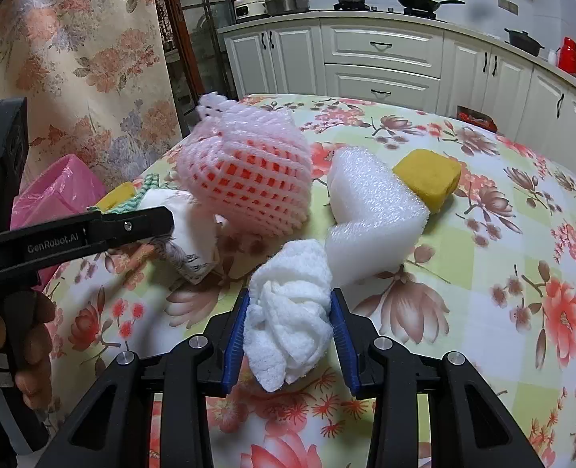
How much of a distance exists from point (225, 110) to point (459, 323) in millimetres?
209

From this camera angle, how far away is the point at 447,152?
241 mm

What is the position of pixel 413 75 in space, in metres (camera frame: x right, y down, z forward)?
(0.739, -0.934, 1.099)

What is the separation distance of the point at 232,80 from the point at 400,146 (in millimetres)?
2032

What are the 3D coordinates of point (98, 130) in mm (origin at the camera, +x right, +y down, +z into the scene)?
(-407, -223, 379)

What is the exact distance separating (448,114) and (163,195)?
63.83 inches

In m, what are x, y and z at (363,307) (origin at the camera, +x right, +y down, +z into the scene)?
(0.048, 0.047, 0.147)

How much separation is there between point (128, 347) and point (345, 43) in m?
1.652

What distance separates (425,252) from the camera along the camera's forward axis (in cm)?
16.4

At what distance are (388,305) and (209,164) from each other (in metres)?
0.137

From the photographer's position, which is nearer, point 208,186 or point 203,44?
point 208,186

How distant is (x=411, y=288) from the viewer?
0.488 ft

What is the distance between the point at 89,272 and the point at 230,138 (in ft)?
0.726

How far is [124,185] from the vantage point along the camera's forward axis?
0.802 feet

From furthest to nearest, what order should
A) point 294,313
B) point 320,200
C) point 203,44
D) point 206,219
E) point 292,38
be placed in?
point 203,44 > point 292,38 > point 320,200 > point 206,219 > point 294,313

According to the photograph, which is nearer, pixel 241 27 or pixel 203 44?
pixel 241 27

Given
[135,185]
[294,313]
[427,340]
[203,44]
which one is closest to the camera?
[294,313]

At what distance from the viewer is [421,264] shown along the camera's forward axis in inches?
6.24

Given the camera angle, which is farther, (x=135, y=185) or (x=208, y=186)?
(x=135, y=185)

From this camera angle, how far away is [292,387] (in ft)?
0.399

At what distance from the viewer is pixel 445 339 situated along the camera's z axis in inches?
4.78

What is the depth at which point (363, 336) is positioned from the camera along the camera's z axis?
8.3 cm

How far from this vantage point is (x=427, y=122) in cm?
29.4
